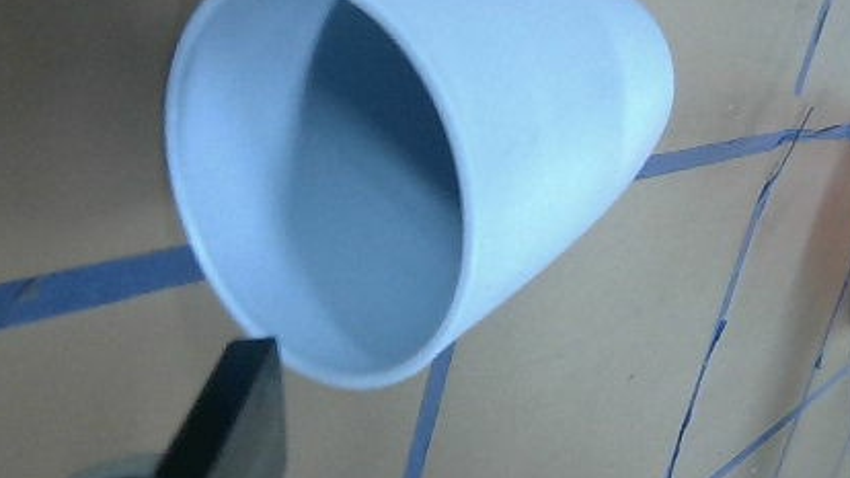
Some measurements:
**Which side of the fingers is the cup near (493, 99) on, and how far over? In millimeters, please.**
12 left

